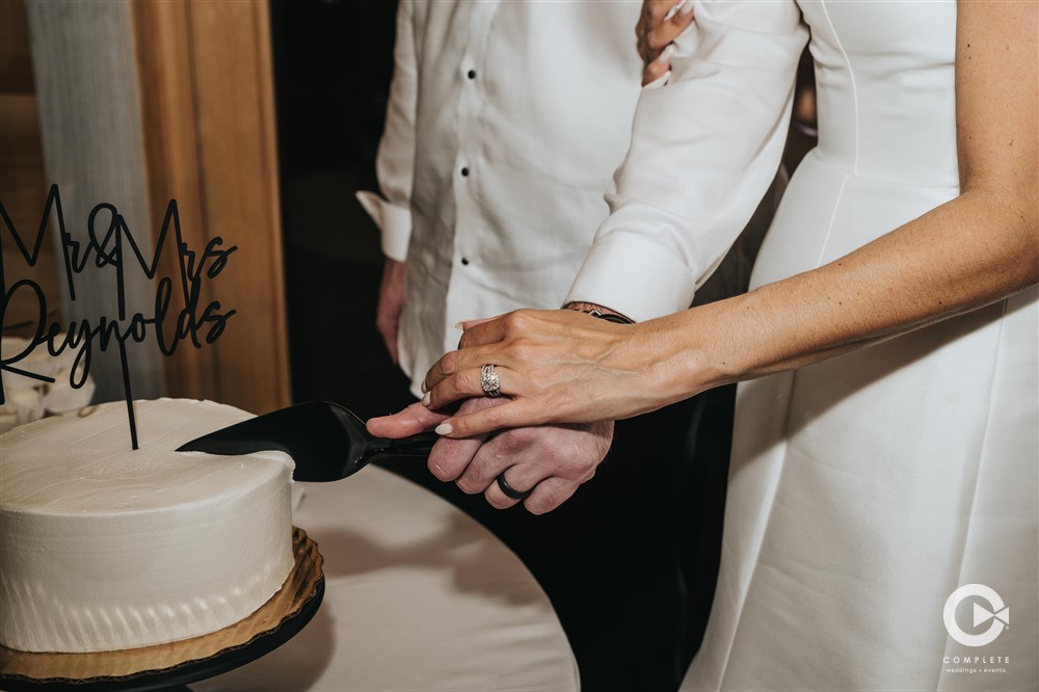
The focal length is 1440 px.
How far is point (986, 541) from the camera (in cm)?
105.3
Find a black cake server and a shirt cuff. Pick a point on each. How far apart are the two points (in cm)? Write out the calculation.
Black cake server: pixel (312, 441), depth ~ 99.2 cm
Shirt cuff: pixel (633, 278), depth ~ 108.9 cm
Gap in the image plane ~ 25.6 cm
Depth gap = 108.9 - 99.2 = 9.7 cm
Total distance = sqrt(gap in the image plane**2 + depth gap**2) = sqrt(25.6**2 + 9.7**2) = 27.4 cm
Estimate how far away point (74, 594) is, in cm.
92.2
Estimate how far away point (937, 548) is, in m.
1.05
